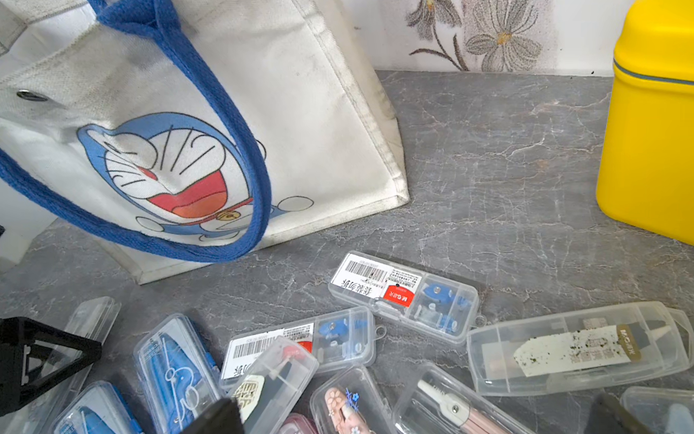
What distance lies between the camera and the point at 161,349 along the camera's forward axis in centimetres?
34.3

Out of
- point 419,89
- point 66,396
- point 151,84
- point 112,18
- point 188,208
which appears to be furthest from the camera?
point 419,89

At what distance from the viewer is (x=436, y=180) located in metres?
0.36

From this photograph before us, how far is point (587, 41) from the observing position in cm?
36.1

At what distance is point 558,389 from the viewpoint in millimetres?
197

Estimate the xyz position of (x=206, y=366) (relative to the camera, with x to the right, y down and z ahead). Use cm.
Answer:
(-11.4, 11.8, 31.7)

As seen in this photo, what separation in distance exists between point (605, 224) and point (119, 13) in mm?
340

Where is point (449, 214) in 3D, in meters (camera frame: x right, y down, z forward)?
(0.101, -0.002, 0.324)

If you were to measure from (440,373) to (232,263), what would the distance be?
25.8cm

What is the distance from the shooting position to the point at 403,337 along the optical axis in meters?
0.27

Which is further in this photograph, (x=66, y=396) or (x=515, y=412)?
(x=66, y=396)

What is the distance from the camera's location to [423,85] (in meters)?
0.48

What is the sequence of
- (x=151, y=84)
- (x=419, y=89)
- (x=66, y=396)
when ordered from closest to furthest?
(x=151, y=84)
(x=66, y=396)
(x=419, y=89)

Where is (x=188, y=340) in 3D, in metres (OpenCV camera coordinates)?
(-0.138, 0.104, 0.340)

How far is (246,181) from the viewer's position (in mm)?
287

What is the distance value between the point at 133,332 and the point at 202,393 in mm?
145

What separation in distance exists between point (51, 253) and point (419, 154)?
21.05 inches

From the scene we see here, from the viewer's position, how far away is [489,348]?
0.736 feet

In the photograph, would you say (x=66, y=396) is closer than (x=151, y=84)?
No

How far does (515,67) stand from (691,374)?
374 millimetres

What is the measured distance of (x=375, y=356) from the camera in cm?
27.1

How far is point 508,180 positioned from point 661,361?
186 mm

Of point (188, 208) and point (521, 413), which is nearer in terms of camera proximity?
point (521, 413)
